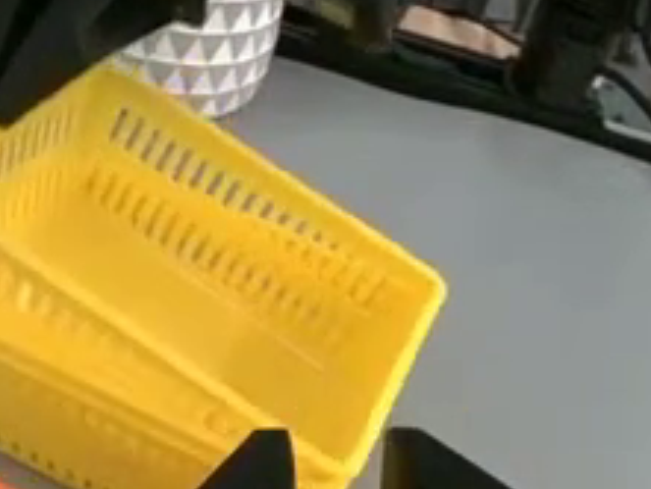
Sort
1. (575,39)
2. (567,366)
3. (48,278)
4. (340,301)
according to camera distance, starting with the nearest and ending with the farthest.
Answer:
(48,278) → (340,301) → (567,366) → (575,39)

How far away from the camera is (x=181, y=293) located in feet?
1.21

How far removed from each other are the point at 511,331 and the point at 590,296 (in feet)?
0.21

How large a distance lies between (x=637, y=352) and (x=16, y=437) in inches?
11.43

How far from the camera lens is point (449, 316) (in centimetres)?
43.9

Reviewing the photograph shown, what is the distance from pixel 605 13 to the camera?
0.60 meters

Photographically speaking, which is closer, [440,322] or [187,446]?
[187,446]

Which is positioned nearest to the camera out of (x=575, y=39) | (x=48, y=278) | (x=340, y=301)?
(x=48, y=278)

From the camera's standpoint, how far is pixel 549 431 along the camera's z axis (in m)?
0.39

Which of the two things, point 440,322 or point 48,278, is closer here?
point 48,278

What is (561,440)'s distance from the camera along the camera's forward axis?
15.28 inches

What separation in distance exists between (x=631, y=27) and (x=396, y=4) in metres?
0.37

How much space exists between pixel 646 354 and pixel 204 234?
0.727 feet

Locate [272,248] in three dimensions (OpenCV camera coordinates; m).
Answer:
(-0.020, 0.002, 0.361)

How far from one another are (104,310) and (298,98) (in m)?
0.34

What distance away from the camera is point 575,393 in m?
0.42

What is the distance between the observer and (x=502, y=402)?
0.40 meters

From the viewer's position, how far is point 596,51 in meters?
0.62

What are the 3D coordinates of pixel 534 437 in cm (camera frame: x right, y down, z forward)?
(8.3, 7.8, 38.6)

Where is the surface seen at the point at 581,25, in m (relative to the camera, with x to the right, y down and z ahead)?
(0.156, -0.133, 0.610)

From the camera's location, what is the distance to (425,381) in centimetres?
39.7

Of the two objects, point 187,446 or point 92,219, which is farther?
point 92,219

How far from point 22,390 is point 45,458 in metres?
0.03
